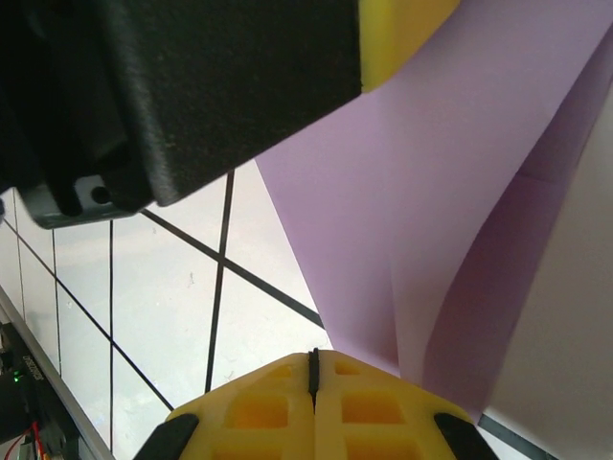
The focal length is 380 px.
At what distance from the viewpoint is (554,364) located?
0.263 ft

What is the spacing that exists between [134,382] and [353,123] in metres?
0.209

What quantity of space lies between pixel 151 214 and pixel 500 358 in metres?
0.158

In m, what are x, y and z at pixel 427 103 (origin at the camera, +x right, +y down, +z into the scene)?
(0.029, -0.031, 0.089)

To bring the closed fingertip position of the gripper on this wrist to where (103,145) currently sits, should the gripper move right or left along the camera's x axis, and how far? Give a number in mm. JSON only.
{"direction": "left", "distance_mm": 35}

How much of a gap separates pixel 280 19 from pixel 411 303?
0.248 ft

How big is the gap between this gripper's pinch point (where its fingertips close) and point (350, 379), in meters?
0.020

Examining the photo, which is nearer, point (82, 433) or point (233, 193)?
point (233, 193)

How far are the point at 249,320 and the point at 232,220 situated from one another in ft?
0.127

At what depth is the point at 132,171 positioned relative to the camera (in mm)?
60

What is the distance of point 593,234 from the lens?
0.238 ft

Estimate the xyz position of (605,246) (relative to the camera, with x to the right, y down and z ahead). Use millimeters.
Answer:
(57, 2, 71)

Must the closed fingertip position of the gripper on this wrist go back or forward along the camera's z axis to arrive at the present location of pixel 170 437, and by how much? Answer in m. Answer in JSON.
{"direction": "back", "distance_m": 0.035}

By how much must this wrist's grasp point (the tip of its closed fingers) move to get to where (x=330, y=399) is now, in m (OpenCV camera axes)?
(0.002, -0.005, -0.025)

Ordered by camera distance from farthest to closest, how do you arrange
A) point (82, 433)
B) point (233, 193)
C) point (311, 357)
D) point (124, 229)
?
1. point (82, 433)
2. point (124, 229)
3. point (233, 193)
4. point (311, 357)

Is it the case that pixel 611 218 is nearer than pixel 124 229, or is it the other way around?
pixel 611 218

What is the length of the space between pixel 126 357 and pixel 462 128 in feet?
0.746

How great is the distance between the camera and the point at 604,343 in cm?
7.4

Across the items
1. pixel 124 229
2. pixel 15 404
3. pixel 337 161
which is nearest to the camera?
pixel 337 161

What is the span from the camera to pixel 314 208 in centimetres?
11.6

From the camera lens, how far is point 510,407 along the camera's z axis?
87mm

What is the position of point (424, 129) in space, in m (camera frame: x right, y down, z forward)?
(0.029, -0.025, 0.091)

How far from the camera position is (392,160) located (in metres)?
0.097

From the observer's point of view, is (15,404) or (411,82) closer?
(411,82)

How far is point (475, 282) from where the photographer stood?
0.290ft

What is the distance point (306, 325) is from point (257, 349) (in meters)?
0.030

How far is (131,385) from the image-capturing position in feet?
0.759
